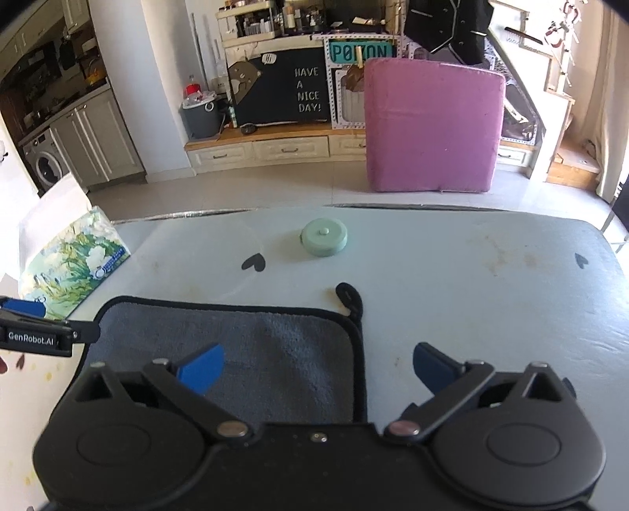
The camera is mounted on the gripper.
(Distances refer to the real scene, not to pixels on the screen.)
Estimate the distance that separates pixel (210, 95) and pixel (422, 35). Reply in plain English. Approximately 137.4 cm.
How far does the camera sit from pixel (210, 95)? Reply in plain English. 160.7 cm from the camera.
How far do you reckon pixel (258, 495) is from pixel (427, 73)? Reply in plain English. About 152.6 cm.
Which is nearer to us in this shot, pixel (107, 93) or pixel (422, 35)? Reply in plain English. Pixel (422, 35) is nearer the lens.
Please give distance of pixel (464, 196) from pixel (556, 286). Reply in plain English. My estimate is 146.4 cm.
